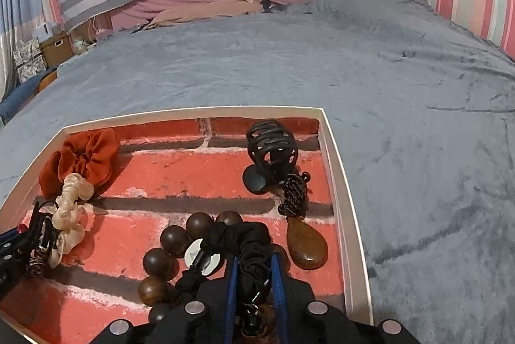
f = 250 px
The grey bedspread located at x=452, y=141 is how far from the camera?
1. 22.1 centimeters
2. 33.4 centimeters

1. 22.1 centimeters

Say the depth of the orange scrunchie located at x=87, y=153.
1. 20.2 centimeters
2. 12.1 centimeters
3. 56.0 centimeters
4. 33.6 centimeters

1. 20.2 centimeters

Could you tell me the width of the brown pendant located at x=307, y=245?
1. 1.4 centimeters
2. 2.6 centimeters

2. 2.6 centimeters

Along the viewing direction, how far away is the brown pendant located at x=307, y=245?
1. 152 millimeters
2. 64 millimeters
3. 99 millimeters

1. 152 millimeters

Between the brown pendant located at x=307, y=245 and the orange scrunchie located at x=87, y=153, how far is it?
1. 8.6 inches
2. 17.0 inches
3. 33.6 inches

1. 8.6 inches

